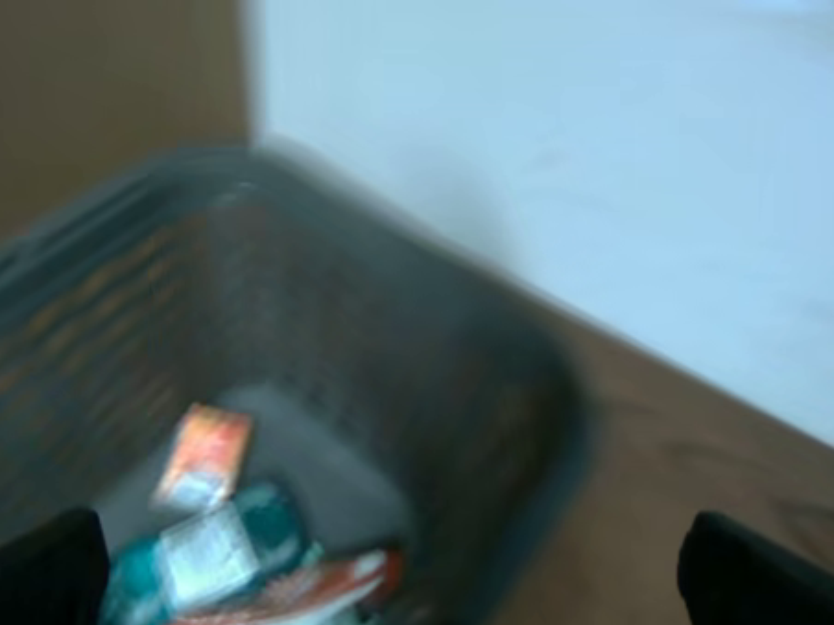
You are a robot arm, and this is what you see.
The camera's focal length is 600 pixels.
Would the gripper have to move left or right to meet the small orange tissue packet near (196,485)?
left
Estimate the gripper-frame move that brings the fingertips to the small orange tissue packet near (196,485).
0.152 m to the left, 0.245 m down, 0.301 m forward
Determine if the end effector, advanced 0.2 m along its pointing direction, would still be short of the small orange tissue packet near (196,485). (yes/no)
yes
